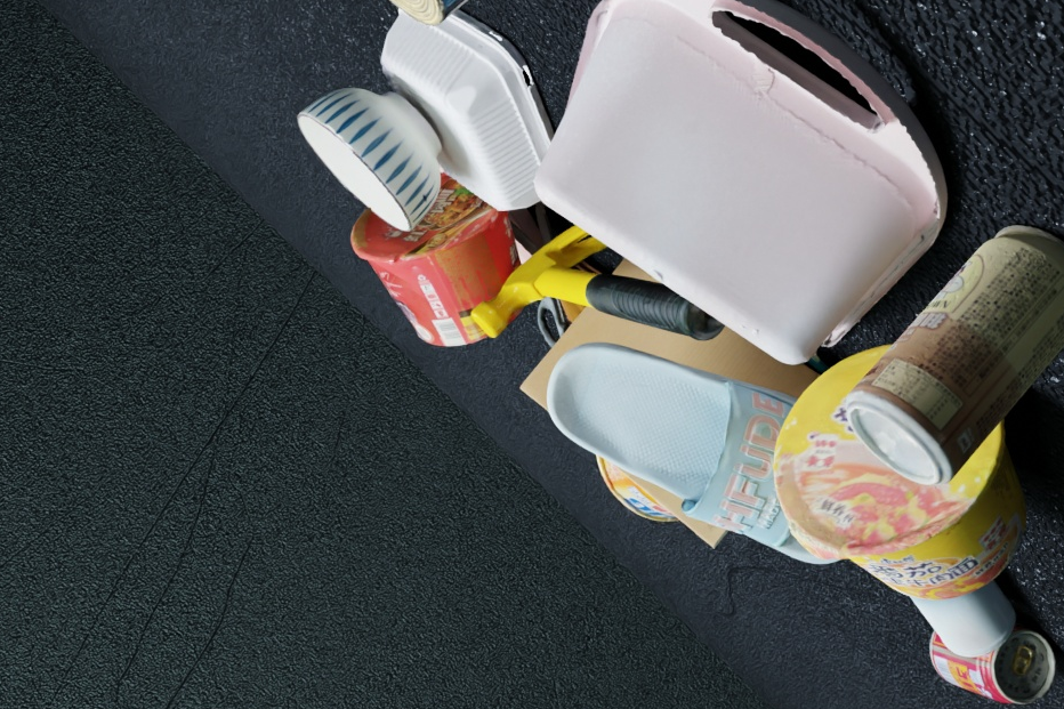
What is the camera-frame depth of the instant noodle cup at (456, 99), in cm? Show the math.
Edge pixels: (402, 12), (523, 208)
Real size across the line of sight ~ 17.8 cm
Size in the image = sqrt((523 - 402)**2 + (208 - 12)**2) = 230 px
Focal length ~ 1050 px
Depth = focal length * real size / size in the image = 1050 * 17.8 / 230 = 81.3 cm
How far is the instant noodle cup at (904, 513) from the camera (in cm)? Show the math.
Edge pixels: (790, 410), (1012, 557)
Real size across the line of sight ~ 16.1 cm
Size in the image = sqrt((1012 - 790)**2 + (557 - 410)**2) = 266 px
Depth = focal length * real size / size in the image = 1050 * 16.1 / 266 = 63.6 cm
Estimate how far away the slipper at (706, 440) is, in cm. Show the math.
Edge pixels: (556, 363), (831, 561)
Real size across the line of sight ~ 23.3 cm
Size in the image = sqrt((831 - 556)**2 + (561 - 363)**2) = 339 px
Depth = focal length * real size / size in the image = 1050 * 23.3 / 339 = 72.2 cm
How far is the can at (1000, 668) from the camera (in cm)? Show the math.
Edge pixels: (932, 665), (1055, 660)
Real size across the line of sight ~ 10.5 cm
Size in the image = sqrt((1055 - 932)**2 + (665 - 660)**2) = 123 px
Depth = focal length * real size / size in the image = 1050 * 10.5 / 123 = 89.6 cm
